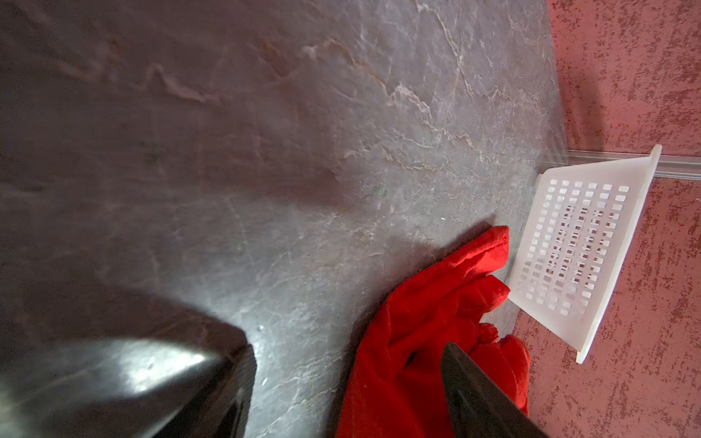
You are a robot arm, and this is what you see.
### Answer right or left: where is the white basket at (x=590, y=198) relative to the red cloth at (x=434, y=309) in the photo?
Right

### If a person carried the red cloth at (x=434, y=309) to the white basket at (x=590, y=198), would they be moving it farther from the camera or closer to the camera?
Farther

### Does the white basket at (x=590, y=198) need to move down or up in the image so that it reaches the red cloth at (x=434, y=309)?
Down

